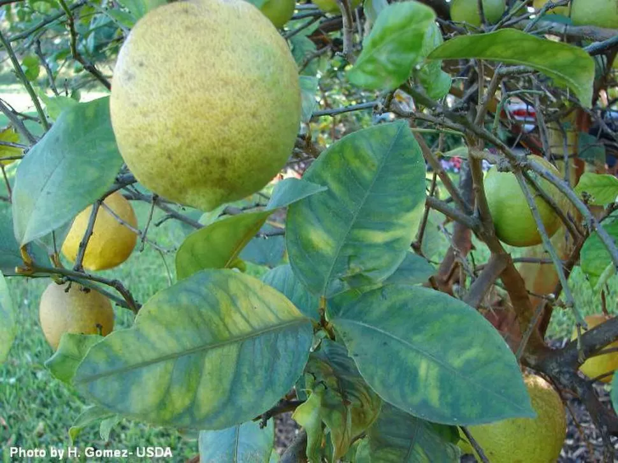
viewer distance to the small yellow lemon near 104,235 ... 83.8 cm.
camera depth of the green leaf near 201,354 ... 49.7 cm.
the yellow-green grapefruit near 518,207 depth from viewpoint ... 73.6 cm.
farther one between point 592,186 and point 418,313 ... Point 592,186.
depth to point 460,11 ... 82.7 cm.
